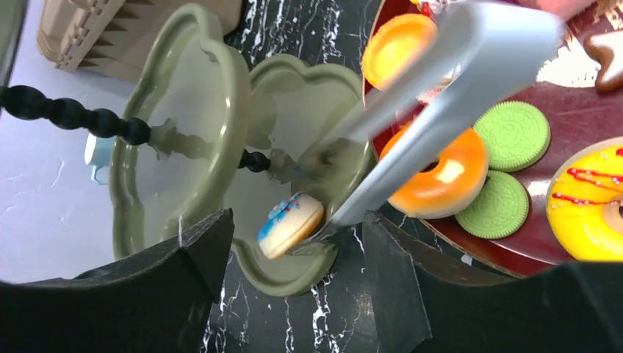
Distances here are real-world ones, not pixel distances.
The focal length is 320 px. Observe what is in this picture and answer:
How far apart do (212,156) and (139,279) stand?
5.51 inches

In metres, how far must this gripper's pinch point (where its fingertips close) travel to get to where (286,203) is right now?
0.132

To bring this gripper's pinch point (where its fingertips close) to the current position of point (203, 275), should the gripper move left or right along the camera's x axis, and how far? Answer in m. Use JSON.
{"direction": "left", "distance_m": 0.029}

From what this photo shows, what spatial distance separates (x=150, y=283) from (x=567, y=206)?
7.18 inches

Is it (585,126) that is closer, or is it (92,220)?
(585,126)

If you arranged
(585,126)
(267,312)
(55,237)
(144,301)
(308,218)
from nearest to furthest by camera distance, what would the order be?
(144,301), (585,126), (308,218), (267,312), (55,237)

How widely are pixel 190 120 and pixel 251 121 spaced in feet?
0.597

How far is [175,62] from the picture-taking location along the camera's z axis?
0.303 m

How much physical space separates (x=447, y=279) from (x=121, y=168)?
14.65 inches

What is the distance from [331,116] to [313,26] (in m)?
0.131

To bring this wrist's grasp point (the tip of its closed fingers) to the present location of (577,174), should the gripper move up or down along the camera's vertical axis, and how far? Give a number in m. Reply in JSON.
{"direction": "up", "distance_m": 0.020}

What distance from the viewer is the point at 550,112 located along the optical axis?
0.632 feet

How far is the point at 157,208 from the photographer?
274 millimetres

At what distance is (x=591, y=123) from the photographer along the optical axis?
0.583ft

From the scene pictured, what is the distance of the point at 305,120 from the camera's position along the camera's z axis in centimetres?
35.3

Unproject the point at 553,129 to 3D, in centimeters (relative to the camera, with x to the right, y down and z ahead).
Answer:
(14.6, -3.0, 19.0)

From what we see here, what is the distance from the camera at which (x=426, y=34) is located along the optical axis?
0.238 metres

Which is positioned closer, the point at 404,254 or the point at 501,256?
the point at 404,254

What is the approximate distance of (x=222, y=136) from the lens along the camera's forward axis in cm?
19.7

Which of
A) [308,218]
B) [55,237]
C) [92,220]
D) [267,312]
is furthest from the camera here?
[92,220]

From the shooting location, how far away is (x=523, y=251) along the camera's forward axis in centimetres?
19.0

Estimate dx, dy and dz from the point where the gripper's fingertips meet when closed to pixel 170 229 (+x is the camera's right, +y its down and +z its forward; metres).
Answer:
(-0.091, 0.017, 0.071)

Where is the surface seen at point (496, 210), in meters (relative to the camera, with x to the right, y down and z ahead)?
(0.115, 0.019, 0.198)

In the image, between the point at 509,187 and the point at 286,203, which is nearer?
the point at 509,187

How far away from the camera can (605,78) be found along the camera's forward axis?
173 mm

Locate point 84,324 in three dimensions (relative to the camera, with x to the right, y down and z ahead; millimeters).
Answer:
(-38, 24, 53)
